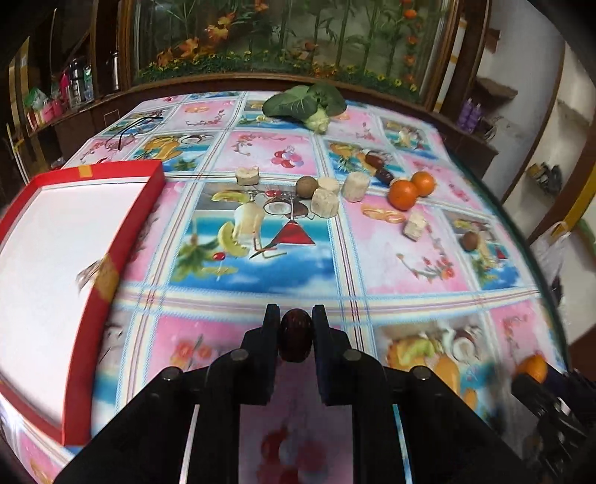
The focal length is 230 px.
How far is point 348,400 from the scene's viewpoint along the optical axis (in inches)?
2.53

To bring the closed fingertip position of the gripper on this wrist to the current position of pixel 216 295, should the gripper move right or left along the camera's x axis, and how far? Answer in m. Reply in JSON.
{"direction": "left", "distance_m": 0.052}

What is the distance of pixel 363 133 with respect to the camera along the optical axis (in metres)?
0.385

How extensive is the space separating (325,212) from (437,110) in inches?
61.76

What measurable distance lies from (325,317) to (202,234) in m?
0.124

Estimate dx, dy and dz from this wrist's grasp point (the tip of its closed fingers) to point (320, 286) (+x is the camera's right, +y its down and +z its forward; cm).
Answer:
(1.8, -1.0, 3.1)

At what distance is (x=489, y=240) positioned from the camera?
0.781 feet

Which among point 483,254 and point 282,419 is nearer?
point 282,419

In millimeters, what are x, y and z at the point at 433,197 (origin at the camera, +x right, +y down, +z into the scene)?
(192, -76, 273)

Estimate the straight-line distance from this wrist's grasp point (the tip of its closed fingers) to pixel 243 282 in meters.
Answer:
0.046

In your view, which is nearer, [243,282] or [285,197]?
[243,282]

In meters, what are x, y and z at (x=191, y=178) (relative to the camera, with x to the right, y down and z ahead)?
(-0.113, -0.080, 0.224)

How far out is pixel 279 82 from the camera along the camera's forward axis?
35.85 inches

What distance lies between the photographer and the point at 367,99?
38.48 inches

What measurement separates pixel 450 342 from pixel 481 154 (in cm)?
155.5

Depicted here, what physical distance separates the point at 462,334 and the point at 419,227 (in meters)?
0.105

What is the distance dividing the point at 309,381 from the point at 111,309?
144 millimetres

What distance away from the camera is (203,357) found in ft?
0.387

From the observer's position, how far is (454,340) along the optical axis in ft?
0.466

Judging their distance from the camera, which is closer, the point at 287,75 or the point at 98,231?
the point at 98,231

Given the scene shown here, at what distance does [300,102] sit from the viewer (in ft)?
1.062

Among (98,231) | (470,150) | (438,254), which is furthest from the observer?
(470,150)

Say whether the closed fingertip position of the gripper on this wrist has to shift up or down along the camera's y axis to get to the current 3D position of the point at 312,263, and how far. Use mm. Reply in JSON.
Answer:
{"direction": "up", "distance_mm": 26}

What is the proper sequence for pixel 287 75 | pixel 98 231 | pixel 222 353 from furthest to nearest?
pixel 287 75 → pixel 98 231 → pixel 222 353

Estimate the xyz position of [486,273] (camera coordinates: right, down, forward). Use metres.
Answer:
(0.219, 0.025, 0.196)

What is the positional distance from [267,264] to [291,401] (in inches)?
3.80

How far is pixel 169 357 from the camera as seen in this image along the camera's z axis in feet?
0.371
